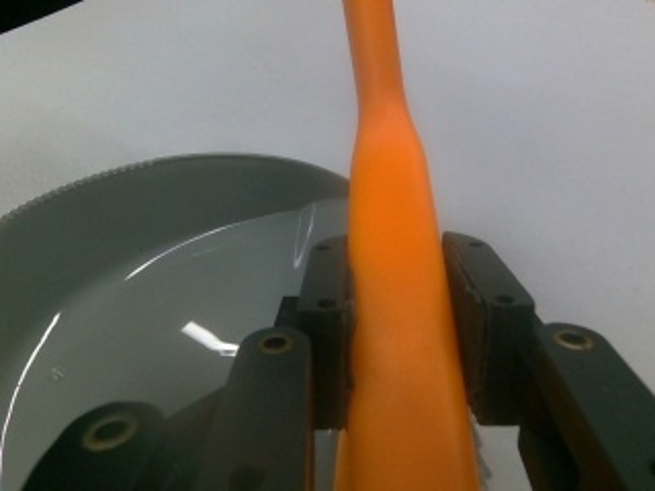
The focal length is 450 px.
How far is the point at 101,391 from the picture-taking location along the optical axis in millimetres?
151

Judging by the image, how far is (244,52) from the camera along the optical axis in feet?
0.993

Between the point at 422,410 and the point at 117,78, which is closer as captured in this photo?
the point at 422,410

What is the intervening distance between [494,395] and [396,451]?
2.0cm

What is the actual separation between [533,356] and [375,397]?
28 mm

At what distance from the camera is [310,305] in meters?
0.079

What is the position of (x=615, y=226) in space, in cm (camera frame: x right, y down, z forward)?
(12.2, -0.8, 18.0)

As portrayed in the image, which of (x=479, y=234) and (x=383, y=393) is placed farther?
(x=479, y=234)

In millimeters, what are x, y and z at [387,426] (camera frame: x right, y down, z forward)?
(10, 31, 75)

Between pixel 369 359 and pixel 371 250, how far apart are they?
27 mm

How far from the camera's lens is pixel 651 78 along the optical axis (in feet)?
0.803

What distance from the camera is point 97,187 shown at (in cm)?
18.0

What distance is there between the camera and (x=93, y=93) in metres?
0.285

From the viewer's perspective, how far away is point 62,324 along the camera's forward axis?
0.171 metres

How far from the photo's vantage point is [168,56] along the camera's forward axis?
30.8 cm

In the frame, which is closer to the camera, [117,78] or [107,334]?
[107,334]

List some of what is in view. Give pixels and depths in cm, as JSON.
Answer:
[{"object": "pan", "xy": [107, 307], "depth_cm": 17.6}, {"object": "spatula", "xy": [394, 266], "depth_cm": 9.5}]

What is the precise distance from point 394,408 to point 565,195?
0.523 ft
